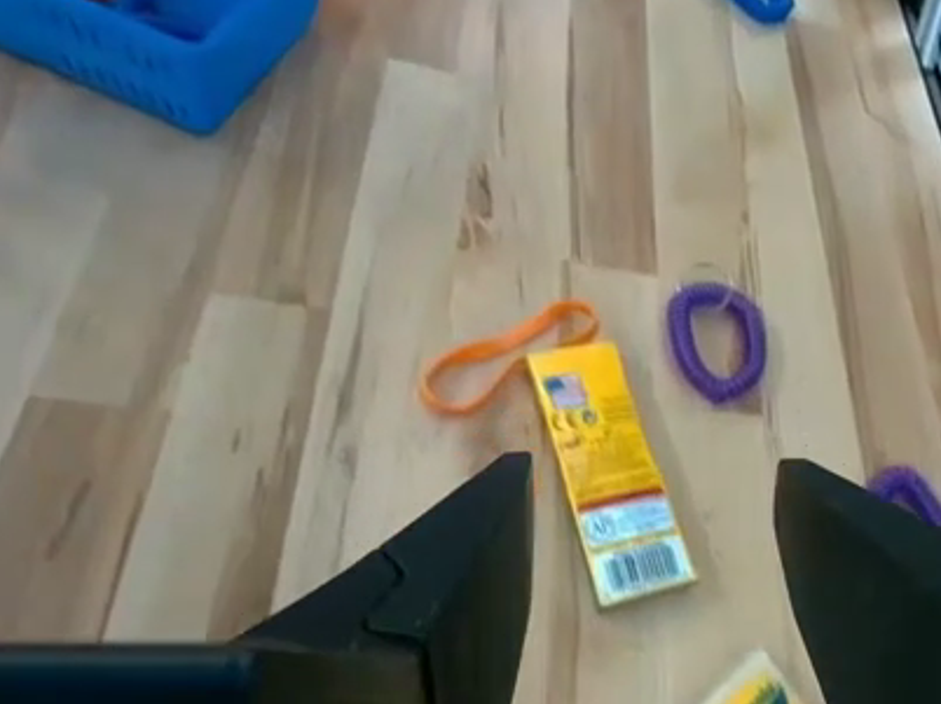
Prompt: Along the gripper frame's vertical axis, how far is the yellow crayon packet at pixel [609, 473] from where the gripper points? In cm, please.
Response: down by 7.3 cm

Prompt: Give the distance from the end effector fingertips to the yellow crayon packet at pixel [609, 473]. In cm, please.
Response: approx. 16.5 cm

